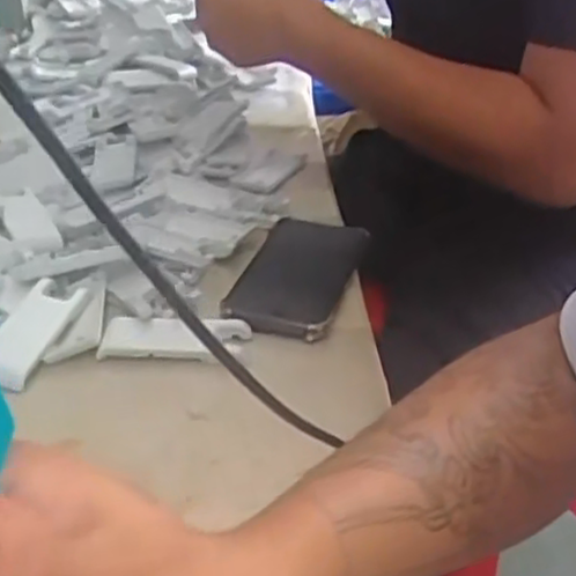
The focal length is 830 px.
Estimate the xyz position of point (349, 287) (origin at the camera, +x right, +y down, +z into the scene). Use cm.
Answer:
(4.8, 0.0, 64.3)

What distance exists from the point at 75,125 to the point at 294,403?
17.91 inches

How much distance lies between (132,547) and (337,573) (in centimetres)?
9.8

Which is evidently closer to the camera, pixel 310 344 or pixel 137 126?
pixel 310 344

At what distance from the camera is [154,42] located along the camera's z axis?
1016 millimetres

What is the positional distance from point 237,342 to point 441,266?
31.9cm

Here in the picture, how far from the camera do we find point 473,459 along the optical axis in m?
0.35

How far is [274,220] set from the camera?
734 millimetres

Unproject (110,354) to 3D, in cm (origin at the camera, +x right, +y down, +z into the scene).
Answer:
(-12.3, 4.6, 57.3)

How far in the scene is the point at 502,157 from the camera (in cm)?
64.4

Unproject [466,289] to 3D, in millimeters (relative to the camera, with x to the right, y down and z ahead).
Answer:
(179, 2, 826)

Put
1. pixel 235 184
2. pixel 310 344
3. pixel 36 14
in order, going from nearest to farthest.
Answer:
1. pixel 310 344
2. pixel 235 184
3. pixel 36 14

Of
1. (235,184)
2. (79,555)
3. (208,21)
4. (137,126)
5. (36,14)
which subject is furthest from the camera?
(36,14)

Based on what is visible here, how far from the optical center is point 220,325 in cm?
59.8

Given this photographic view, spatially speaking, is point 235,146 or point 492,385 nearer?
point 492,385

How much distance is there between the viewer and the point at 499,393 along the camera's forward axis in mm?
376

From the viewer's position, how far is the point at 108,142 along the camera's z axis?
84.6 centimetres

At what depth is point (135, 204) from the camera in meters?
0.75

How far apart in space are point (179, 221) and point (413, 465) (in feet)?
1.45

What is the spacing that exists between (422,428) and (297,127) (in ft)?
2.10

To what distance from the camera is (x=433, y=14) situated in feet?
2.79

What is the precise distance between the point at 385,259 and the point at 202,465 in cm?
41.9

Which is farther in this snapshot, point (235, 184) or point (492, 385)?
point (235, 184)
